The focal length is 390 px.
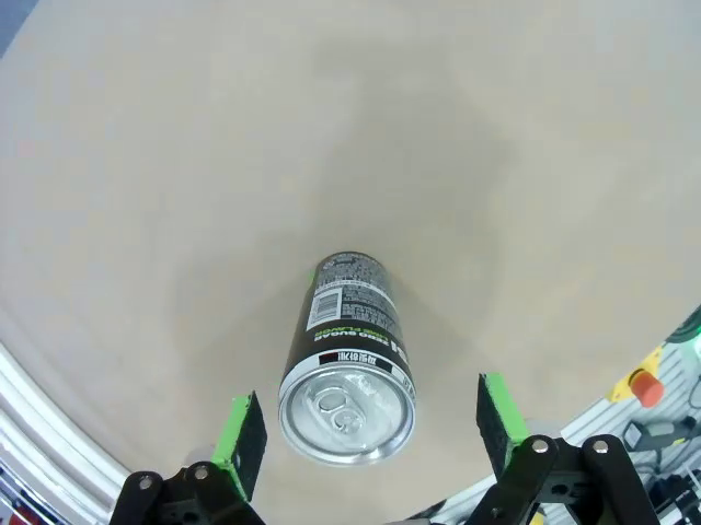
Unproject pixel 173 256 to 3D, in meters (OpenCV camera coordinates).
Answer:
(-0.133, -0.019, 0.264)

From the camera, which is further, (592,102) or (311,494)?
(311,494)

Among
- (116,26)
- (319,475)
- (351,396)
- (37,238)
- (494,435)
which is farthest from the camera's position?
(319,475)

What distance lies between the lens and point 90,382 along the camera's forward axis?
306 millimetres

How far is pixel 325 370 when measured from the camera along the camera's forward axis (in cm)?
14.1

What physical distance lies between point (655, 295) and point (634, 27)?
0.747 ft

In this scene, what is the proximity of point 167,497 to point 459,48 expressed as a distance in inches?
10.62

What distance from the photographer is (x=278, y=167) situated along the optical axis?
0.800 feet

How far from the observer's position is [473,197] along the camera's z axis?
253 mm

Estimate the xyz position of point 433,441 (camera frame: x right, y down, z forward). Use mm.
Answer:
(67, 141, 330)

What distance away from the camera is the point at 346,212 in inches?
10.06

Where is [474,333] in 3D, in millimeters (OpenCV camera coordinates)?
(88, 38, 291)

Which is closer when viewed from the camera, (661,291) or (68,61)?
(68,61)

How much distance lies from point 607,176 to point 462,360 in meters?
0.181

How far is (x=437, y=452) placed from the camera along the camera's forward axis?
336 millimetres

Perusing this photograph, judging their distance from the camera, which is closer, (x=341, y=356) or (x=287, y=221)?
(x=341, y=356)

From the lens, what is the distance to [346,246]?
26.4 centimetres

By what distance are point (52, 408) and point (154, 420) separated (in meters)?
0.135

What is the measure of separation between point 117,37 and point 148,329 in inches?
8.86

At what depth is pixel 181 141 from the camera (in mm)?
234

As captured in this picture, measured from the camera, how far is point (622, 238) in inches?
10.39

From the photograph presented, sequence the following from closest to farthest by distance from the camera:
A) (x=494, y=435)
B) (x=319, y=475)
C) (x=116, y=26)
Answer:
(x=494, y=435) < (x=116, y=26) < (x=319, y=475)

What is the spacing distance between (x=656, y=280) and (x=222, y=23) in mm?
391
